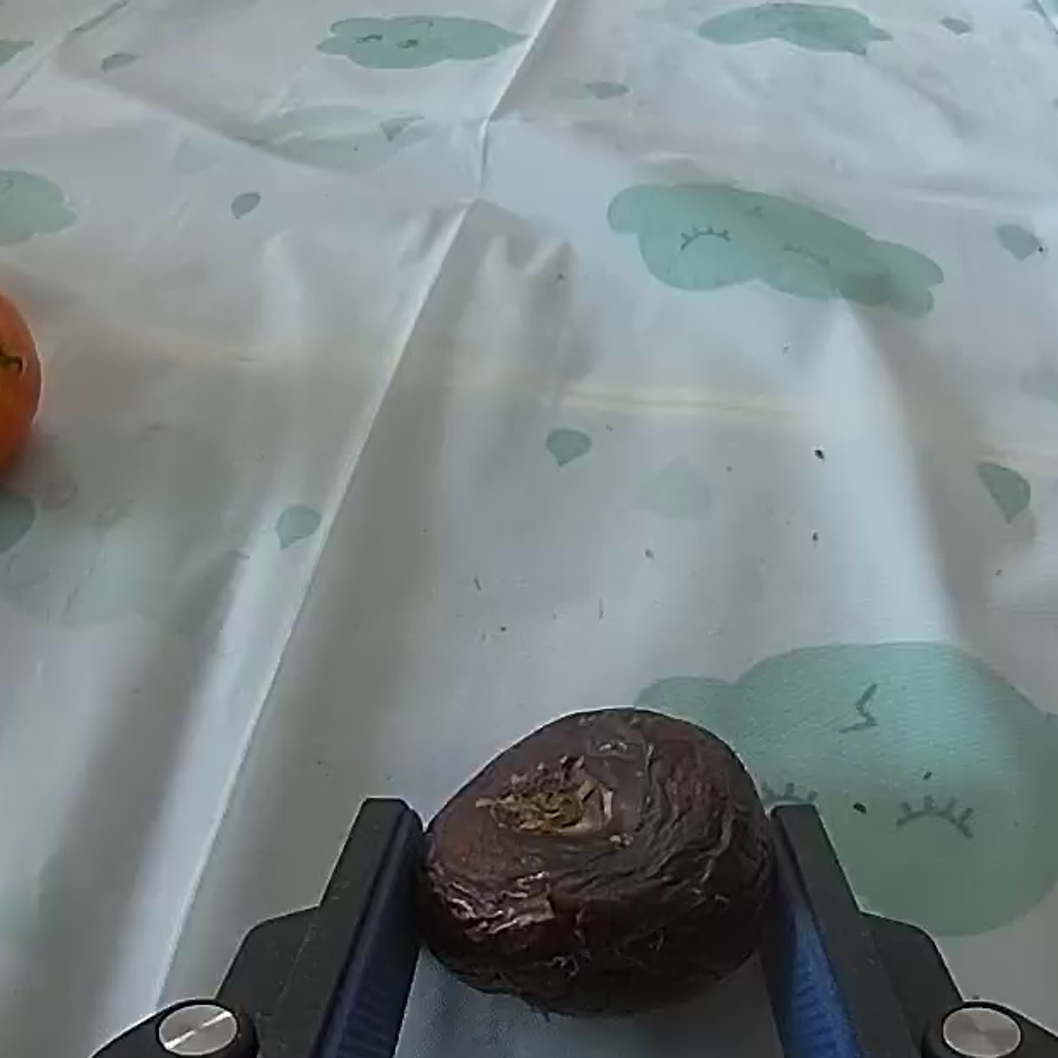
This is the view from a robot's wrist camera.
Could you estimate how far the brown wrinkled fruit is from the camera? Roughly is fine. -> Roughly 0.10 m.
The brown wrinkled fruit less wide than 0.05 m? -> Yes
